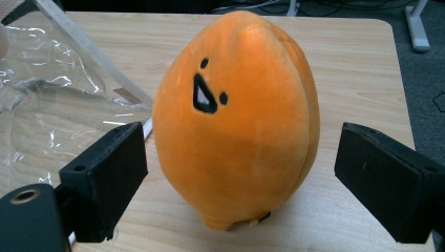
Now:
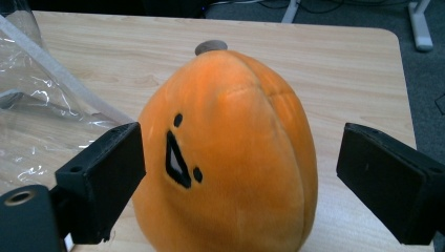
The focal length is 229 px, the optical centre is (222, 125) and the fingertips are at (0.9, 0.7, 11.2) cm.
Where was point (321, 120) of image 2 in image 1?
[322, 96]
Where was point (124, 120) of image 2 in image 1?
[141, 95]
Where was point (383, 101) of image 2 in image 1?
[379, 79]
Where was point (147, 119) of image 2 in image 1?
[173, 73]
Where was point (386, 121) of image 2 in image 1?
[382, 95]
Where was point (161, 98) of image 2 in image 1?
[186, 54]
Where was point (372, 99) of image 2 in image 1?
[368, 78]
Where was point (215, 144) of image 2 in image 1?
[239, 68]
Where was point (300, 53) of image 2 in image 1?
[301, 41]
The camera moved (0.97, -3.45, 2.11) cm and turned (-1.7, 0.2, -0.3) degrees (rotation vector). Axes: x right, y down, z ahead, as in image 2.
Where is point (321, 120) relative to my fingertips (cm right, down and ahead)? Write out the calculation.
In image 1: (322, 96)
Lens distortion: small
Corrected for the turn = (322, 96) rotated by (1.7, -0.2, 0.3) degrees = (322, 90)
Shift in y = 90 - 120 = -30 px
Pixels from centre = 90 - 125 = -35 px
Depth = (focal length · move down - pixels from centre · move ahead) / shift = (229 · (-3.45) - (-35) · 2.11) / (-30) = (-790.05 - (-73.85)) / (-30) = -716.2 / (-30) = 23.9 cm
Right of the camera ≈ 10.5 cm
Down from the camera ≈ -0.6 cm
From the fingertips = (right, down, depth) - fingertips = (10.5, -0.6, 23.9) - (0.9, 0.7, 11.2) = (9.6, -1.3, 12.7) cm
Would the fingertips close on that exact spot? no
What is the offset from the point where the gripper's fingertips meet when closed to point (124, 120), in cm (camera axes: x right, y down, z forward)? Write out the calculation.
In image 1: (141, 95)
Lens distortion: small
Corrected for the turn = (141, 95) rotated by (1.7, -0.2, 0.3) degrees = (140, 88)
Shift in y = 88 - 120 = -32 px
Pixels from centre = 88 - 125 = -37 px
Depth = (focal length · move down - pixels from centre · move ahead) / shift = (229 · (-3.45) - (-37) · 2.11) / (-32) = (-790.05 - (-78.07)) / (-32) = -711.98 / (-32) = 22.2 cm
Right of the camera = (x - centre x) · depth / focal length = (124 - 222) · 22.2 / 229 = -9.5 cm
Down from the camera = (y - centre y) · depth / focal length = (120 - 125) · 22.2 / 229 = -0.5 cm
From the fingertips = (right, down, depth) - fingertips = (-9.5, -0.5, 22.2) - (0.9, 0.7, 11.2) = (-10.4, -1.2, 11.0) cm
Would the fingertips close on that exact spot? no
